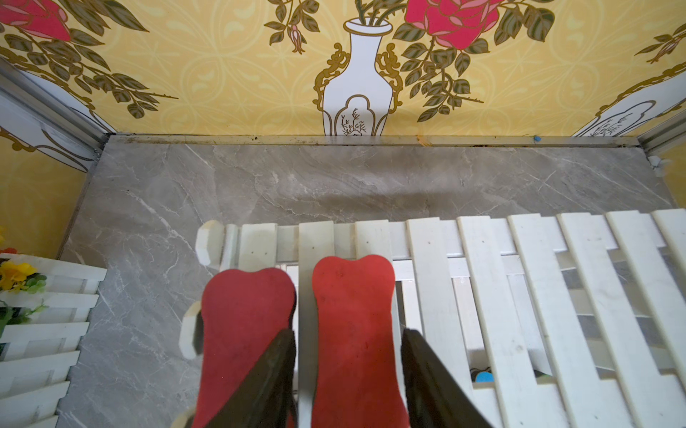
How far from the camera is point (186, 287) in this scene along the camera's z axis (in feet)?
1.271

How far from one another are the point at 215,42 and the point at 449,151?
44.6 centimetres

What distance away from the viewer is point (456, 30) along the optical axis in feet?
1.102

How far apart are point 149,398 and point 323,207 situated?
0.362 meters

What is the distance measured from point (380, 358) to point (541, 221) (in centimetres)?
12.6

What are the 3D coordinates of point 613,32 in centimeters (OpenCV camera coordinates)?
(38.6, -23.6, 34.1)

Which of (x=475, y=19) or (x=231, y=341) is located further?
(x=475, y=19)

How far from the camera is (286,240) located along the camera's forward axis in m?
0.141

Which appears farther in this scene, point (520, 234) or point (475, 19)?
point (475, 19)

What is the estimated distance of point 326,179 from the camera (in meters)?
0.467

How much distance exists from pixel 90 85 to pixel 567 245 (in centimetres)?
64.2

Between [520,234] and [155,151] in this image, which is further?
[155,151]

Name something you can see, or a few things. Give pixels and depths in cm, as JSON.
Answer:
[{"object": "red eraser", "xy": [353, 297], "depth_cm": 10.5}, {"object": "shelf", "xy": [520, 259], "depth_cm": 14.1}]

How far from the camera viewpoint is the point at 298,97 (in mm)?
432

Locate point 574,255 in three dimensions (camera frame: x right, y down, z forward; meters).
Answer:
(0.134, 0.026, 0.138)

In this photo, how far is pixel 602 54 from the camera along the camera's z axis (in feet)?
1.219

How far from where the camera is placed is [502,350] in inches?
4.70

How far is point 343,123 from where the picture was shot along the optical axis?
49.2 cm
